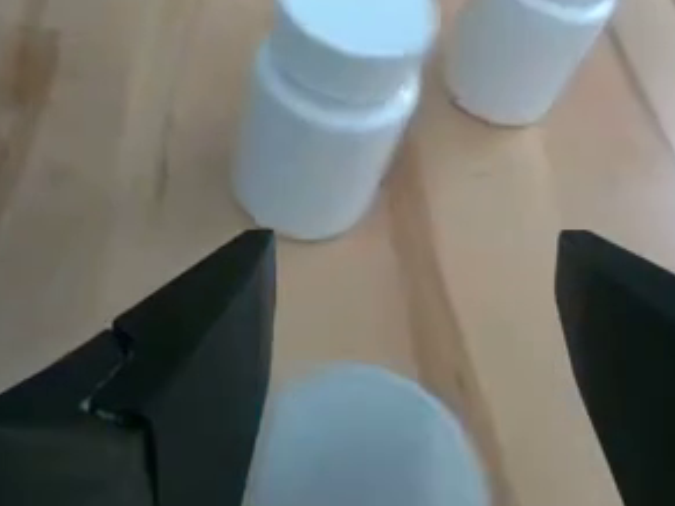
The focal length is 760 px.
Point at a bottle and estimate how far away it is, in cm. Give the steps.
Location: (332, 98)
Edges: (253, 74), (411, 114)
Apparent size = √((411 - 253)² + (114 - 74)²) = 163 px
True size ≈ 3.7 cm
Depth = focal length × true size / apparent size = 760 × 3.7 / 163 = 17.3 cm
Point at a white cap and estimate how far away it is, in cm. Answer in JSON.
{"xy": [358, 17], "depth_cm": 16.1}
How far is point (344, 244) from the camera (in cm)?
20.7
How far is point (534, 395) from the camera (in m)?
0.192
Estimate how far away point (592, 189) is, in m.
0.242
